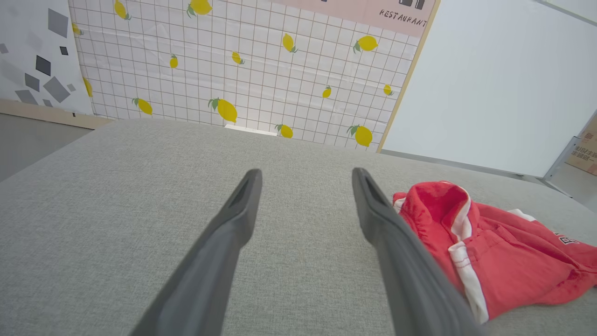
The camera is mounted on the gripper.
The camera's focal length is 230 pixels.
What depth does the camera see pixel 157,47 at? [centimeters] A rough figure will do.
around 81 cm

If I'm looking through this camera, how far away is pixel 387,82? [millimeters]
around 869 mm

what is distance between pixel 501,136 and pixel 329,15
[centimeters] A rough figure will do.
around 106 cm

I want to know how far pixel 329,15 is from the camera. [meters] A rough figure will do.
around 0.76 m

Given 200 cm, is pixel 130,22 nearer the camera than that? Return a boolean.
true

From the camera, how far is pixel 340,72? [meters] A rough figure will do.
around 0.85 m

